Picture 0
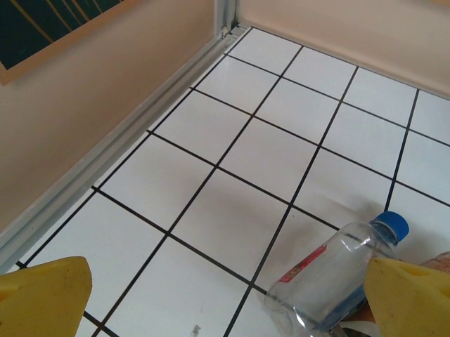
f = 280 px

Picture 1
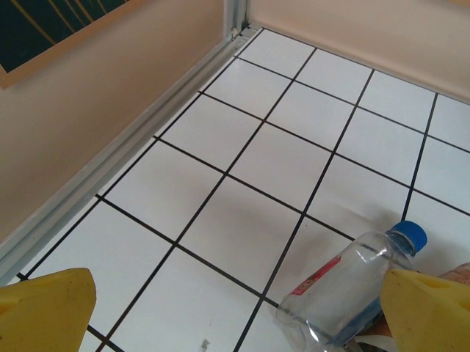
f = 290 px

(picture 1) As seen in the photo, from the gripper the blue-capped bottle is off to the right.
